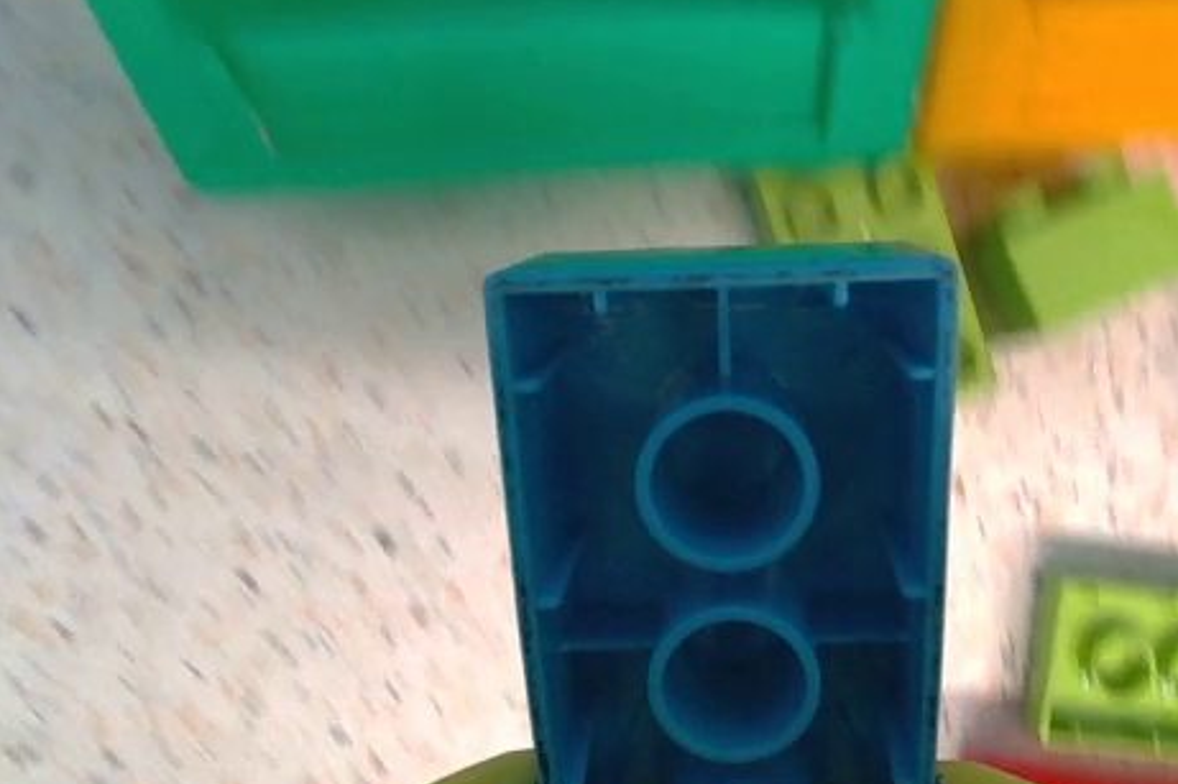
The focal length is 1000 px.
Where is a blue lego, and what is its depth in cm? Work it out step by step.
Pixel: (790, 647)
Opposite edges: (524, 650), (938, 638)
Apparent size = √((938 − 524)² + (650 − 638)²) = 414 px
Real size ≈ 3.3 cm
Depth = focal length × real size / apparent size = 1000 × 3.3 / 414 = 8.0 cm
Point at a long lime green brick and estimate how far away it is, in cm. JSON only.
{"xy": [1153, 670], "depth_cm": 19.4}
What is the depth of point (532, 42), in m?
0.151
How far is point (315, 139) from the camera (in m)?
0.157
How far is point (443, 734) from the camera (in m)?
0.198
